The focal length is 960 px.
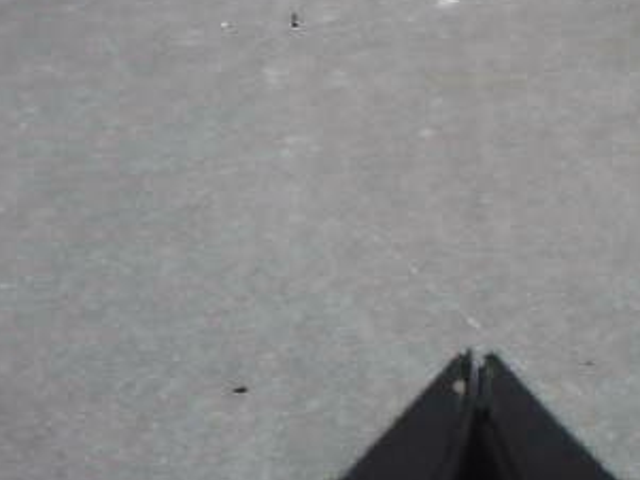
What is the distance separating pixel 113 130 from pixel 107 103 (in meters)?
0.02

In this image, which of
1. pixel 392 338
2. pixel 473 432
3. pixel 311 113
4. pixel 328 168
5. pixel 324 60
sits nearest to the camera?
pixel 473 432

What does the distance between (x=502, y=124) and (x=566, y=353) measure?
13.0 cm

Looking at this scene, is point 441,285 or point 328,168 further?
point 328,168

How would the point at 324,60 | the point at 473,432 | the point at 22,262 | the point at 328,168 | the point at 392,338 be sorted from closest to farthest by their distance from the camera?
the point at 473,432, the point at 392,338, the point at 22,262, the point at 328,168, the point at 324,60

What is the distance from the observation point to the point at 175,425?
10.85 inches

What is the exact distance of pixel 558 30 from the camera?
0.44 m

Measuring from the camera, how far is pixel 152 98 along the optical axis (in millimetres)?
424

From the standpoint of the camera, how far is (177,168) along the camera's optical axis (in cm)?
37.8

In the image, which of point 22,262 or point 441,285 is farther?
point 22,262

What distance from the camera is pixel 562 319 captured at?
0.944 feet

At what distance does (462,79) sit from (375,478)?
1.090 feet

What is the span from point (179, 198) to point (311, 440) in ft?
0.42

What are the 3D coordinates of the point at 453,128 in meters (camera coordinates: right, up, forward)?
(0.053, 0.045, 0.381)

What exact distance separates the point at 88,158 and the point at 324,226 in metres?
0.11

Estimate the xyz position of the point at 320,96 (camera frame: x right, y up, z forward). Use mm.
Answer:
(0, 61, 411)

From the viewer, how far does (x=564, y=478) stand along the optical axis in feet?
0.31

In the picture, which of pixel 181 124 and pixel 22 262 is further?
pixel 181 124

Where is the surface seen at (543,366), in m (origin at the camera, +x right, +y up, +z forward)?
(0.064, -0.037, 0.274)

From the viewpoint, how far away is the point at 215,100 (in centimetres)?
41.8

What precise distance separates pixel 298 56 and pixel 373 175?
0.348 feet

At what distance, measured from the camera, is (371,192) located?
353 millimetres

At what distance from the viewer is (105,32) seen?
1.579ft
